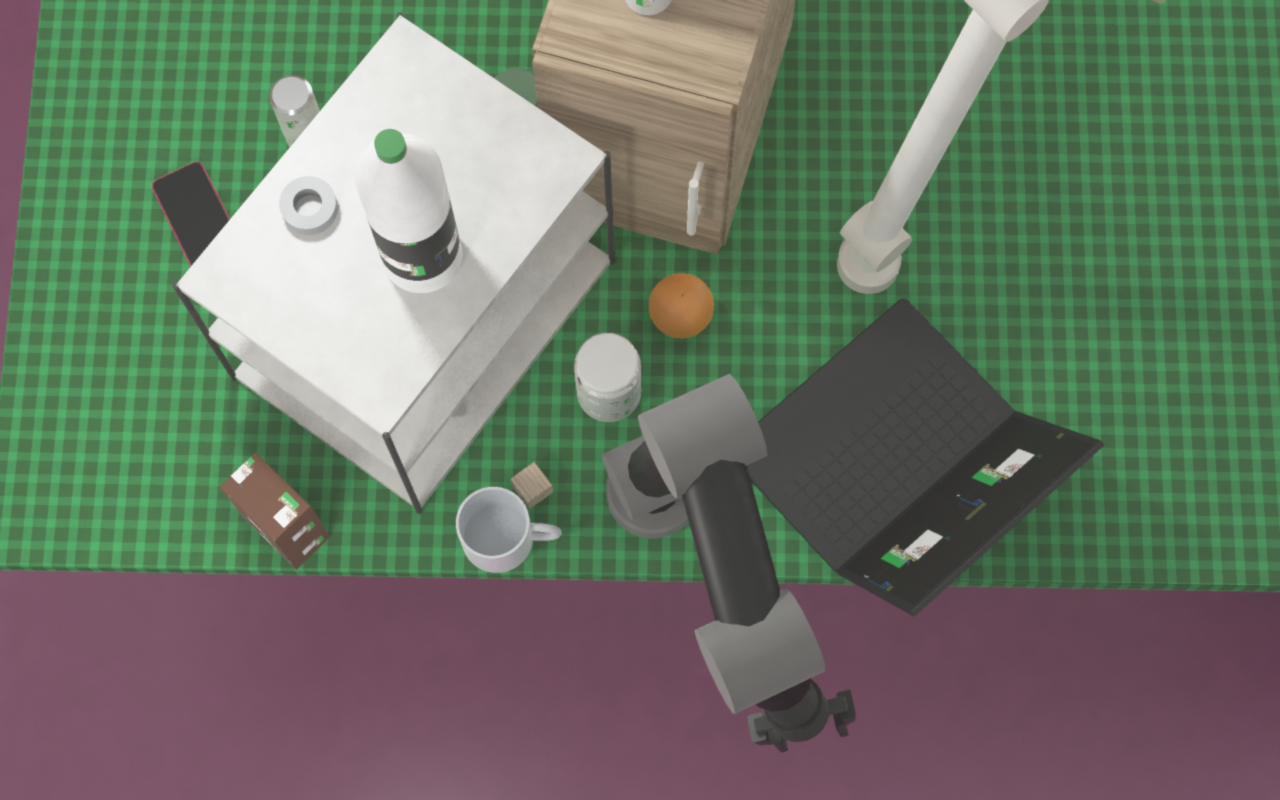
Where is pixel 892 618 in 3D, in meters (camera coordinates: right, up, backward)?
(0.407, -0.352, -3.480)

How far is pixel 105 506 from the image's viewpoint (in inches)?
104.13

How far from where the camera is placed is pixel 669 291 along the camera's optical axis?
2.644 m

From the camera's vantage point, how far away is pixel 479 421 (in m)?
2.659

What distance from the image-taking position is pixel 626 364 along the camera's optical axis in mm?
2558

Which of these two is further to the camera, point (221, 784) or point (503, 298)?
point (221, 784)

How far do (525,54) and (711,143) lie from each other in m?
0.499

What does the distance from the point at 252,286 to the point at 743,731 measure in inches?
54.58

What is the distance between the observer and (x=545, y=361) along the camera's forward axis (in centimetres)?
269.5

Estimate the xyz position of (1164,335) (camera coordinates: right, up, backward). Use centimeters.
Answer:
(65.7, 8.1, -270.1)

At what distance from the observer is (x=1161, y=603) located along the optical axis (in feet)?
11.435

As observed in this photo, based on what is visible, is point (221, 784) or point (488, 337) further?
point (221, 784)

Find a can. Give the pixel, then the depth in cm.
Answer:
[293, 106], 264.8 cm

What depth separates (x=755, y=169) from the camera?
276.6cm

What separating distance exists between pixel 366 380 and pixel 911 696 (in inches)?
56.05

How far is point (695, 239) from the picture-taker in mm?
2702

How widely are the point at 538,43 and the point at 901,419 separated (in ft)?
2.218
